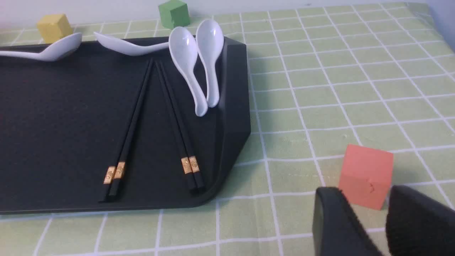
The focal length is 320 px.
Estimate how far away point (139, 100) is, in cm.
39.5
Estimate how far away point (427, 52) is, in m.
0.429
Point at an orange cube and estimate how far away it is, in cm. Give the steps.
Location: (365, 174)
Endpoints: (359, 205), (372, 148)
Apparent size = √((372 − 359)² + (205 − 148)²) = 58 px
True size ≈ 4.8 cm
Depth = focal length × true size ÷ apparent size = 320 × 4.8 ÷ 58 = 26.5 cm
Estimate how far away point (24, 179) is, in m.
0.318
